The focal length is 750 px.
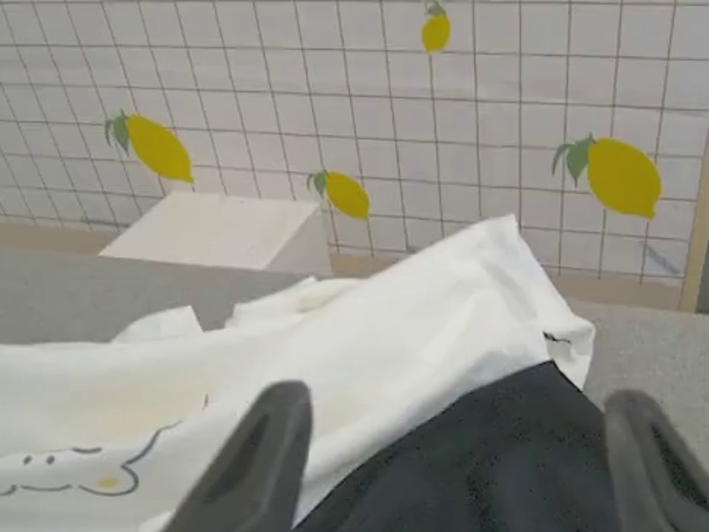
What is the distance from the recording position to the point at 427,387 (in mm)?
255

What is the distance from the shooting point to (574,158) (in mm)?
824

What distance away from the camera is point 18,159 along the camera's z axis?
3.762 ft

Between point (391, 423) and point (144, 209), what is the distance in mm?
892

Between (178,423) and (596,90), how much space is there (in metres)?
0.644

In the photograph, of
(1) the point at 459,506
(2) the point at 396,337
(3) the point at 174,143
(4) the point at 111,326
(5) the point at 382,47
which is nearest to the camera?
(1) the point at 459,506

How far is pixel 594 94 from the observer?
780mm

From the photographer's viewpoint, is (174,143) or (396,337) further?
(174,143)

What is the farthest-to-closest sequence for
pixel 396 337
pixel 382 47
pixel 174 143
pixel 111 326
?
pixel 174 143 > pixel 382 47 > pixel 111 326 > pixel 396 337

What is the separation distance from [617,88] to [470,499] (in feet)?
2.071

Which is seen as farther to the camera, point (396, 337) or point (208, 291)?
point (208, 291)

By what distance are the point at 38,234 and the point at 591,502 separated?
114.7cm

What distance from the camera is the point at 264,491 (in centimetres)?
8.6

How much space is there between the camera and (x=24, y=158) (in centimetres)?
114.2

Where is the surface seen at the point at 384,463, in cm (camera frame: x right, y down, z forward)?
(1.0, 6.7, 25.1)

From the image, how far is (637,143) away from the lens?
78.8 cm

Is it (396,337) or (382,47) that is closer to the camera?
(396,337)

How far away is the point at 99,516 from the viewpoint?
0.865 ft

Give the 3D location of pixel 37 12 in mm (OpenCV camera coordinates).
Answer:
(-388, -308, 993)

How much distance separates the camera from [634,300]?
2.897 feet

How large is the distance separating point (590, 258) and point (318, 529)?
71.6cm

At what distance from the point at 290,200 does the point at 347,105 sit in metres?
0.164

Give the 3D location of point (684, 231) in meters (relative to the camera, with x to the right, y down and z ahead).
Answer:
(0.368, -0.039, 0.817)
